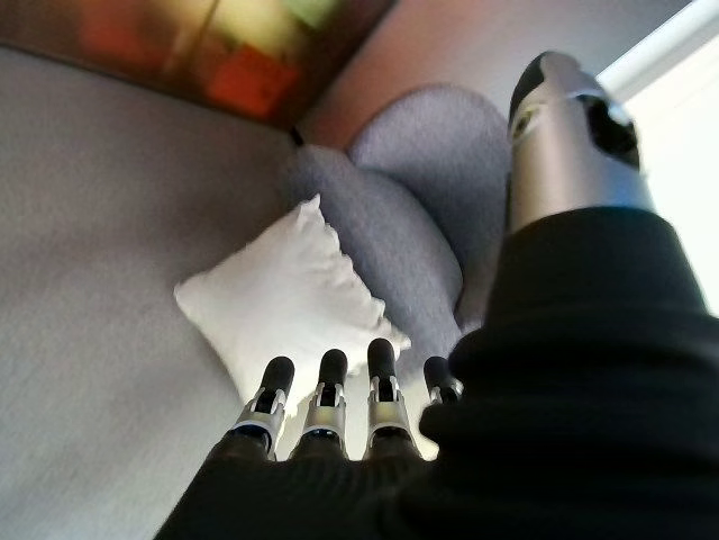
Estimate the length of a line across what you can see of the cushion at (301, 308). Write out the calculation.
Actual size ≈ 34.2 cm
Edges: (222, 359), (356, 274)
Size in pixels = √((356 - 222)² + (359 - 274)²) = 159 px
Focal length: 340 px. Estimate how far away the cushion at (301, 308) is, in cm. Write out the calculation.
Depth = focal length × actual size / size in pixels = 340 × 34.2 / 159 = 73.1 cm
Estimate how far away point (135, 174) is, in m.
0.899
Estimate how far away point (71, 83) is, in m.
0.886
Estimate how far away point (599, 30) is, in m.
1.053
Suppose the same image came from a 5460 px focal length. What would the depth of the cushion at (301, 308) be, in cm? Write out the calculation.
Depth = focal length × actual size / size in pixels = 5460 × 34.2 / 159 = 1174.4 cm
